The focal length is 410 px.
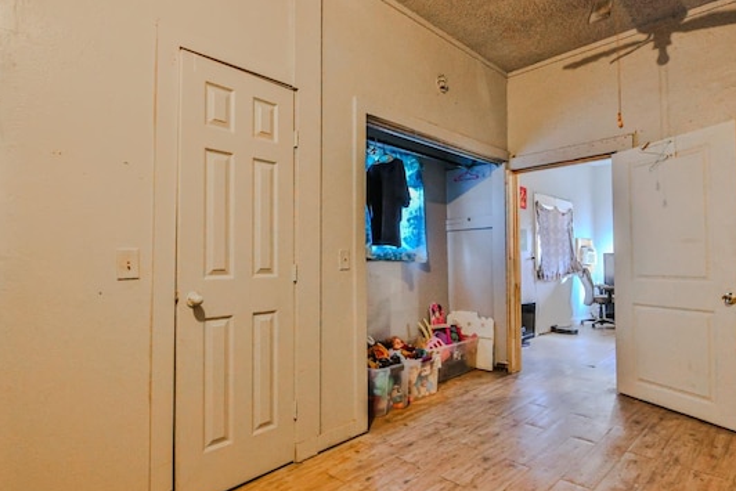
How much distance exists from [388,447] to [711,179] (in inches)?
108

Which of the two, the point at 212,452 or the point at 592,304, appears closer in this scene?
the point at 212,452

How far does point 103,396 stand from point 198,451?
19.3 inches

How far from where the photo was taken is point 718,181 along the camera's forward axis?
2.58 m

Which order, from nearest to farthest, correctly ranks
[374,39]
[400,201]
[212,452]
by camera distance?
1. [212,452]
2. [374,39]
3. [400,201]

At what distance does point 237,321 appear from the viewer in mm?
2072

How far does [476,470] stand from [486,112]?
9.74ft

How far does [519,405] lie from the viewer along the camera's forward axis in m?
3.01

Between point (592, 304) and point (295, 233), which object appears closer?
point (295, 233)

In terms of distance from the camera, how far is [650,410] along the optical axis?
2.88 meters

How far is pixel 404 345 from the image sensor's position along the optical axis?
3625 mm

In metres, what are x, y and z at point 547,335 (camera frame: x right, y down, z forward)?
(2.60, 1.30, 5.78)

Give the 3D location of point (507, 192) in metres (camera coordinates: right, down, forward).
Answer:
(1.37, -0.52, 3.96)

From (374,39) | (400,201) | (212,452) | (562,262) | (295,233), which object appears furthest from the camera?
(562,262)

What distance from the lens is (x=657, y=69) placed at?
310cm

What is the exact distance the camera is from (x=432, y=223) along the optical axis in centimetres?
427

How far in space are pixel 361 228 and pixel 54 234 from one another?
1539 millimetres

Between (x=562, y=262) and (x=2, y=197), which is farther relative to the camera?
(x=562, y=262)

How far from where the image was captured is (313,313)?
238cm

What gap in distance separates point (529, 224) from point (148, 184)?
5.09 m

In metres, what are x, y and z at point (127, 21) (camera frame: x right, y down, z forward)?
(-1.01, -0.95, 1.82)

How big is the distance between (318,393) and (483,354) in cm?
215

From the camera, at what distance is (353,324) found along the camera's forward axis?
2.60m
